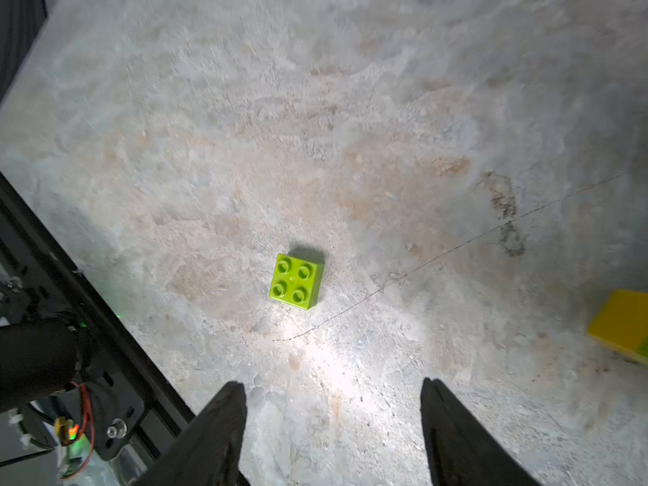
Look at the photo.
What is the fingertip distance to the loose lime green brick, in centimeters?
Measured at the fingertips, my distance to the loose lime green brick is 11 cm.
